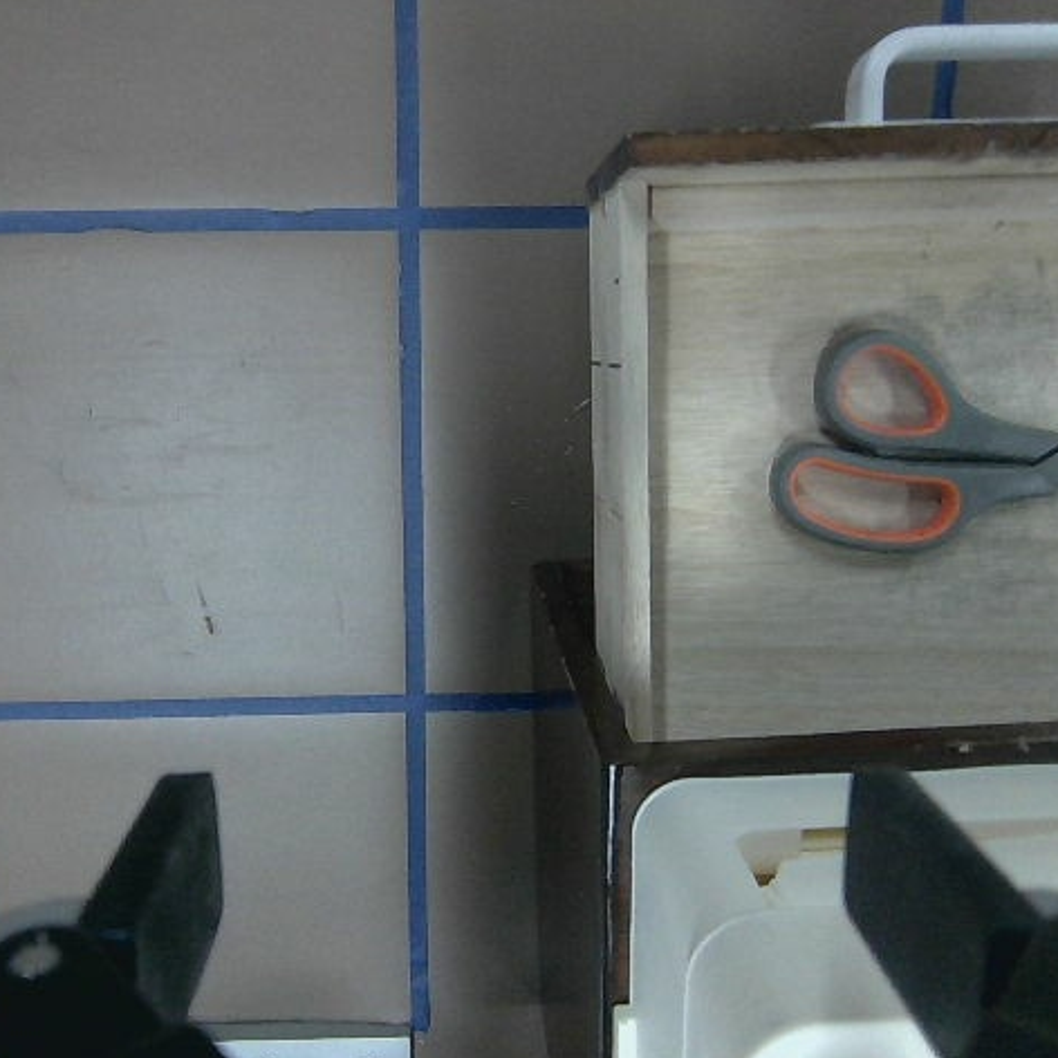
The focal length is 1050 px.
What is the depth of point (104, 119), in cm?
44.9
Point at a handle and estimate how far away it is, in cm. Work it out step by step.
Pixel: (884, 393)
Edges: (823, 357), (1004, 460)
Span in the image = sqrt((1004 - 823)^2 + (460 - 357)^2) = 208 px
Real span: about 7.4 cm
Depth = focal length * real span / span in the image = 1050 * 7.4 / 208 = 37.4 cm
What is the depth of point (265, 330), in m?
0.472
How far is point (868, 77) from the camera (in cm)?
39.1
